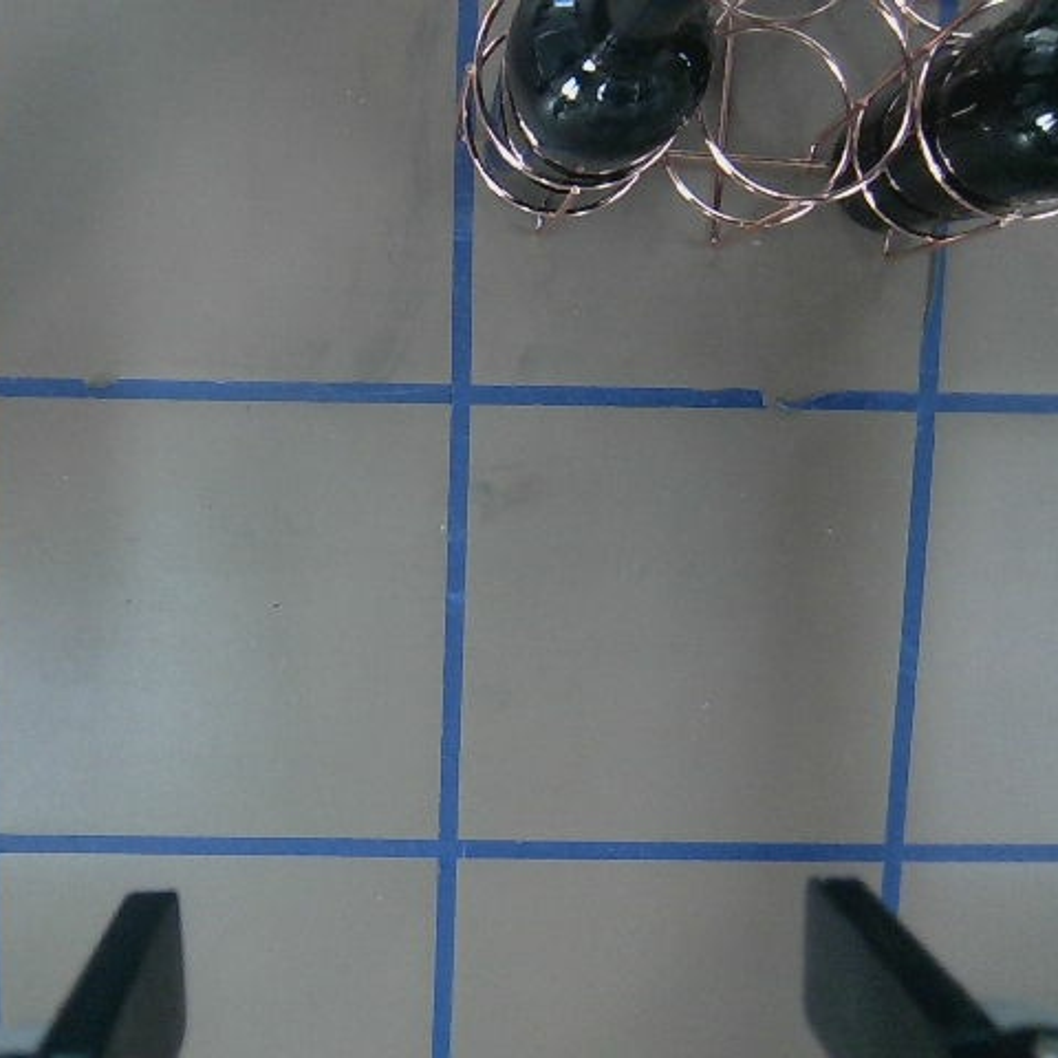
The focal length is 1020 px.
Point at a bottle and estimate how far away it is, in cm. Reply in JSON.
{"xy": [605, 76], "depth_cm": 32.7}
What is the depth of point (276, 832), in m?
0.539
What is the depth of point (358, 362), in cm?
51.4
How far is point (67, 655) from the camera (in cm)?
52.8
